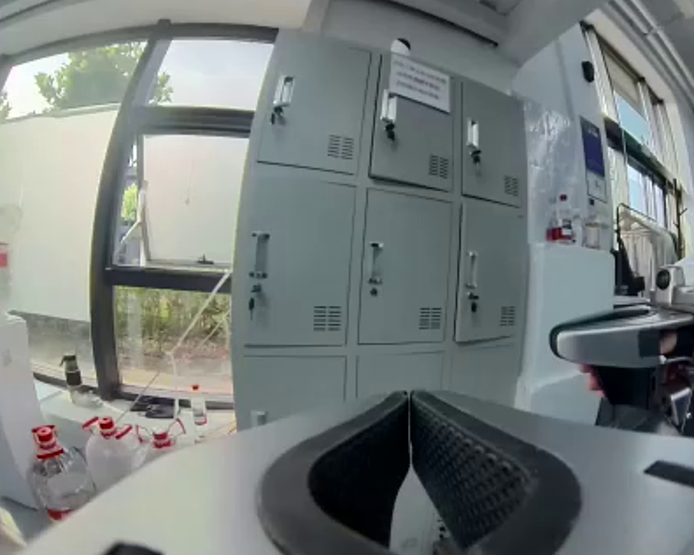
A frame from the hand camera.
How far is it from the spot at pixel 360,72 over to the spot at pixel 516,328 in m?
0.972
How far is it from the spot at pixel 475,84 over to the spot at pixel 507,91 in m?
0.931
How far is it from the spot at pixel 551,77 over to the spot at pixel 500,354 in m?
2.097
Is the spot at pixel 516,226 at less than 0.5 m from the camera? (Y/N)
N
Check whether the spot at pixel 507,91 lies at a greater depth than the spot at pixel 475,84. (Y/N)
Y
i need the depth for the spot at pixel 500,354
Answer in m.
0.779
